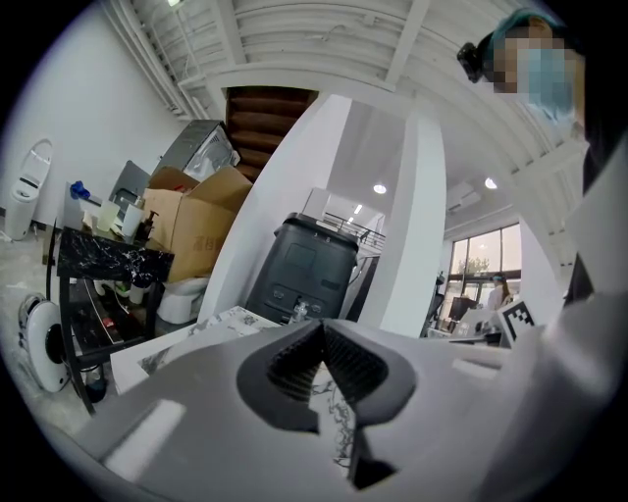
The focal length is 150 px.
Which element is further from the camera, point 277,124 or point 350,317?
point 277,124

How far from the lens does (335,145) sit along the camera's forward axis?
7.951 ft

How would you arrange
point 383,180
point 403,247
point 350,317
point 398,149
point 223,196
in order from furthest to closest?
point 383,180, point 398,149, point 350,317, point 223,196, point 403,247

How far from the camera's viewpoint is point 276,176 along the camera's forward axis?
87.0 centimetres

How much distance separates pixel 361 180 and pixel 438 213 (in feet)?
15.537

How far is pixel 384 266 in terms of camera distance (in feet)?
2.289

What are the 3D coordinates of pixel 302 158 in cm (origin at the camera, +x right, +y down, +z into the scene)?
(-11.6, -79.6, 115.9)

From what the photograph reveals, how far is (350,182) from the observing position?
4.870 meters

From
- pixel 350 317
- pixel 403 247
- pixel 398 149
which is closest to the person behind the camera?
pixel 403 247

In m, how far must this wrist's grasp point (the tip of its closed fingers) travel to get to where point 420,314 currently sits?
0.632

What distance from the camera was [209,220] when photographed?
74.5 centimetres

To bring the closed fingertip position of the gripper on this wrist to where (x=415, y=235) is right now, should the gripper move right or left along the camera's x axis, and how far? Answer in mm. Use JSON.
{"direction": "right", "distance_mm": 424}

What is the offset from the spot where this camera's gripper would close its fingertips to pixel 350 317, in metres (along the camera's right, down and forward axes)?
(0.251, 0.451, 0.925)

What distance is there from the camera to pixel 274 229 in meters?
1.223

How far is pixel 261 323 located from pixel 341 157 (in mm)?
4898

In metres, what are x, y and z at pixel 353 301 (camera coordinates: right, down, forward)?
(0.291, 0.399, 1.090)

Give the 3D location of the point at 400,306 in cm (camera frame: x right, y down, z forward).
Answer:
(33.7, 22.5, 52.2)

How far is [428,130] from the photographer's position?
0.705 meters

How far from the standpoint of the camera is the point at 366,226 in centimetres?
564.6

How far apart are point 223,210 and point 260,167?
1578mm

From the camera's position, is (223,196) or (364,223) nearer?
(223,196)

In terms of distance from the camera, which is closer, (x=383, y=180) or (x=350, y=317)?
(x=350, y=317)

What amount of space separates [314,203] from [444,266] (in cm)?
677.5

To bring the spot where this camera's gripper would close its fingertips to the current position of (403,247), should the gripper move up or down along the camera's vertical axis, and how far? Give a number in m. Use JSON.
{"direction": "up", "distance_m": 0.064}

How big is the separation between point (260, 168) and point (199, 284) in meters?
1.907

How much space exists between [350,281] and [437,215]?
0.857 metres

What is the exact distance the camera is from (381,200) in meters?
5.025
